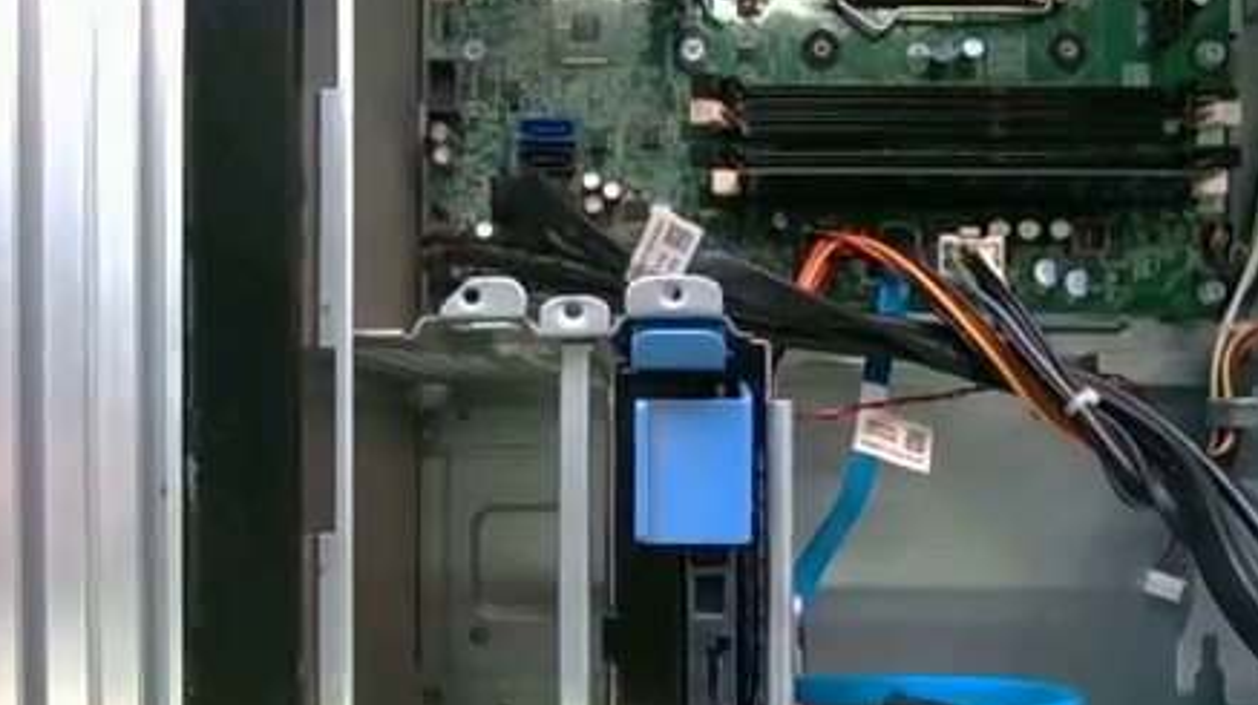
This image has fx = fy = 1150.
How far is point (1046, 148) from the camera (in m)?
0.34
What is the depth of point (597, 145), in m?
0.34
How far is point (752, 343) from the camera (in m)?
0.21
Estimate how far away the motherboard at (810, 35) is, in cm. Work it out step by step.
True size ≈ 24.3 cm
Edges: (430, 35), (1230, 35)
Apparent size = 1230 - 430 = 800 px
Depth = focal length × true size / apparent size = 1150 × 24.3 / 800 = 34.9 cm
